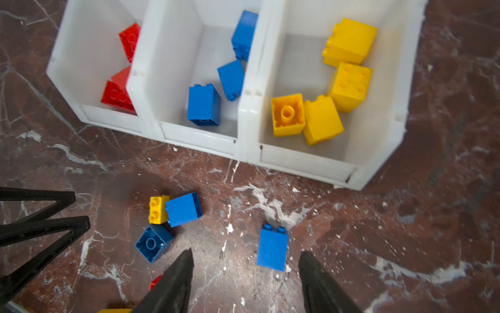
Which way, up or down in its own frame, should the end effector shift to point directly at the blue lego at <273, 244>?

Down

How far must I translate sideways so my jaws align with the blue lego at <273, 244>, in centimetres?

3 cm to the right

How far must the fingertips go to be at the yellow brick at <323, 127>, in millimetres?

146 mm

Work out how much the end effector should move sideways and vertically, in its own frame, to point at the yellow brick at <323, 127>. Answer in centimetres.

8 cm to the right, 3 cm up

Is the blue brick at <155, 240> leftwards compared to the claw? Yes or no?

Yes

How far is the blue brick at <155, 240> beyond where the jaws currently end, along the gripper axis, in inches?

4 in

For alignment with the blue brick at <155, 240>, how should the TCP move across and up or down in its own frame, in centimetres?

11 cm to the left, 10 cm down

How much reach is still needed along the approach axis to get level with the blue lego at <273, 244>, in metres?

0.08 m

